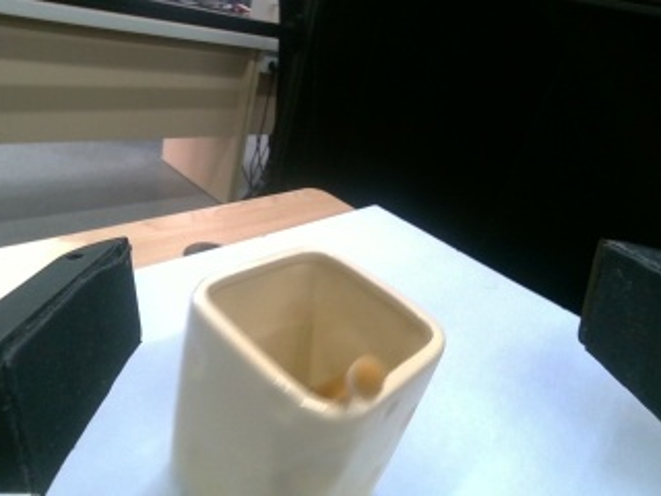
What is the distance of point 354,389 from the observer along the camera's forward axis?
0.144 metres

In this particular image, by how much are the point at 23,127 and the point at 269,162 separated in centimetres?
74.7

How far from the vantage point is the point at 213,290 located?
17.7 centimetres

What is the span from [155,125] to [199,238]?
4.248ft

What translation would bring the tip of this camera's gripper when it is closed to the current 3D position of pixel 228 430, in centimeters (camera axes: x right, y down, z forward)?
(-4.3, 6.6, 5.3)

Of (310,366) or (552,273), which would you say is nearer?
(310,366)

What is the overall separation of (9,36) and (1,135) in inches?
10.78

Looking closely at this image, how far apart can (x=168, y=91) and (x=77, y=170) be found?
0.663 m

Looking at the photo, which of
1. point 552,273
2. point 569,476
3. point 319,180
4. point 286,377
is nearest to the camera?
point 286,377

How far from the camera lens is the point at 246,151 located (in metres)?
1.862

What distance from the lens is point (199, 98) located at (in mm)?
1639

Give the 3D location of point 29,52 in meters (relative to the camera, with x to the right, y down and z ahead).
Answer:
(-0.825, -0.537, 1.188)

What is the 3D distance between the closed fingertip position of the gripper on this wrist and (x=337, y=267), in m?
0.107

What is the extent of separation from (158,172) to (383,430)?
6.918 feet

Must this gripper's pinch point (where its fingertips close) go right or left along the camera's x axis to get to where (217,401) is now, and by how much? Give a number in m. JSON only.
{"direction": "left", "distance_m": 0.047}

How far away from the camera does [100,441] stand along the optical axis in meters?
0.224

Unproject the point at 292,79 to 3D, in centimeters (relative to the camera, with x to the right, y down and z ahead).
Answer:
(-12.1, -53.0, 140.5)

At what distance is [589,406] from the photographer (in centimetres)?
34.8

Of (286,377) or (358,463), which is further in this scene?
(358,463)

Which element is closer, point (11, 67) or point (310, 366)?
point (310, 366)

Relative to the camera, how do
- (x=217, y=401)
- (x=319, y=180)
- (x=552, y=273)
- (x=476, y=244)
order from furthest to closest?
(x=319, y=180) > (x=476, y=244) > (x=552, y=273) > (x=217, y=401)

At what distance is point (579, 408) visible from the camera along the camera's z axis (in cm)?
34.3

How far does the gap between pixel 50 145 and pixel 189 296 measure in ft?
7.006

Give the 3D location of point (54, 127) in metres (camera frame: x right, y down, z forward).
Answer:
(-0.845, -0.370, 1.331)

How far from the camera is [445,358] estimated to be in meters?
0.355

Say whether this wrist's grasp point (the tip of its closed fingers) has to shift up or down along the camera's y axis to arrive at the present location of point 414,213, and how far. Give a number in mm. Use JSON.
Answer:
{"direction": "up", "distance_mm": 98}

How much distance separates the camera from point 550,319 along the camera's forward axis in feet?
1.455
